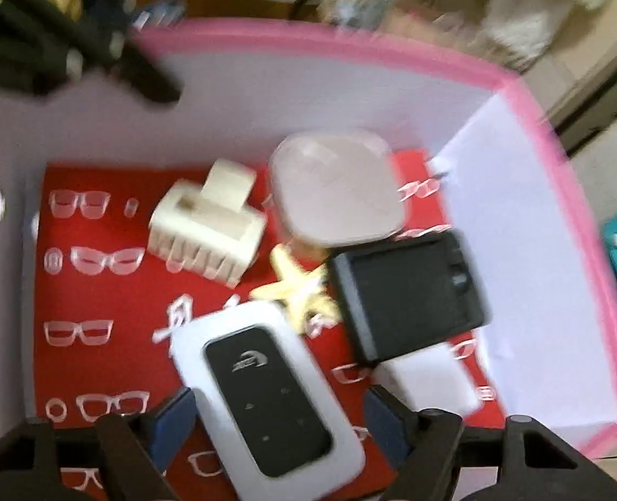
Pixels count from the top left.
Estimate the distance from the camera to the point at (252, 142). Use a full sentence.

From where the picture was taken, the point at (252, 142) is about 230 mm away.

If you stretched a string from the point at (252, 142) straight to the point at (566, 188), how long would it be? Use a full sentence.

The segment joining the point at (252, 142) and the point at (566, 188) has a length of 182 mm.

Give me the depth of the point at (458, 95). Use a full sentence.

Measured from the camera, the point at (458, 95) is 222 mm away.

